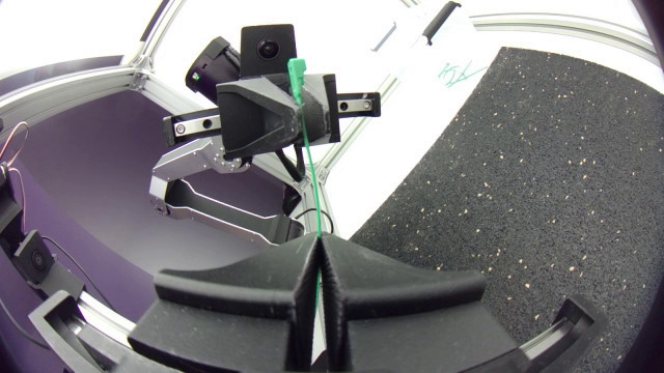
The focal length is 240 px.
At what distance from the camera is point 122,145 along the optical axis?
136.2 centimetres

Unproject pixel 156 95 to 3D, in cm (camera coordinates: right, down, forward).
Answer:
(-54.6, -26.1, 60.4)

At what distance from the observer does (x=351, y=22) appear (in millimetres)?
633

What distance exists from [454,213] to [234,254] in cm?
159.5

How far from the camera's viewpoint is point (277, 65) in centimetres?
16.7

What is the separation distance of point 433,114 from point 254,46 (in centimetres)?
45.2

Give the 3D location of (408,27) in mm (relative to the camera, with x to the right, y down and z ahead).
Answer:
(240, -413, 534)

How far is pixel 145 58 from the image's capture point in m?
0.53

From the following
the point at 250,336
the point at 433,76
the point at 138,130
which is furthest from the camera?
the point at 138,130

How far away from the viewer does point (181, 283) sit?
0.124 feet

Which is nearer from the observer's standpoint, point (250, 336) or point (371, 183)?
point (250, 336)

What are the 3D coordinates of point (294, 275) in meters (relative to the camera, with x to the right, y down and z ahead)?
(-0.007, 0.025, 0.054)

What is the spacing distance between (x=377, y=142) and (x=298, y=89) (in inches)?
22.14

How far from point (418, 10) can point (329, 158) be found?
0.54 m

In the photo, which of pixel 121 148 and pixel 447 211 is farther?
pixel 121 148

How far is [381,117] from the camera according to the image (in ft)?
2.29

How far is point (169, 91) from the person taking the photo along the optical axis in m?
0.61

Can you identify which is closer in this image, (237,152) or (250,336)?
(250,336)

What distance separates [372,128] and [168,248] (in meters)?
1.40

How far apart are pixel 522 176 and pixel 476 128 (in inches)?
5.45

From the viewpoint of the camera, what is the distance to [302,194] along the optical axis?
2.604 feet

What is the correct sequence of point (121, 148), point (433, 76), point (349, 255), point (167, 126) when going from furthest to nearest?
point (121, 148), point (433, 76), point (167, 126), point (349, 255)

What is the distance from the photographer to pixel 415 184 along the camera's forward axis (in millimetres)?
417
